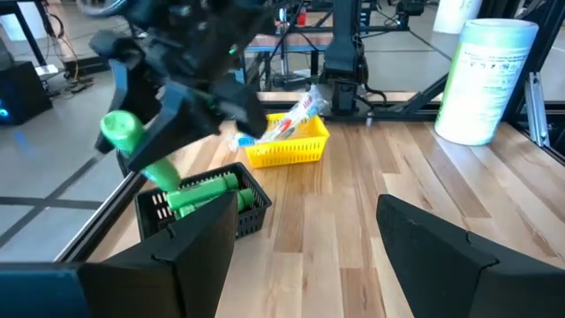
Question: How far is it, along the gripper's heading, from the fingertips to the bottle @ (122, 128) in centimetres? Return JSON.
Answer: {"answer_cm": 11.8}

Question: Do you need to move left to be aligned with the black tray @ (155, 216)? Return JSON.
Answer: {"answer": true}

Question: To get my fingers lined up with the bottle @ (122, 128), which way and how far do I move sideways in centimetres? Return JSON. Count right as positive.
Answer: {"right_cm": -13.6}

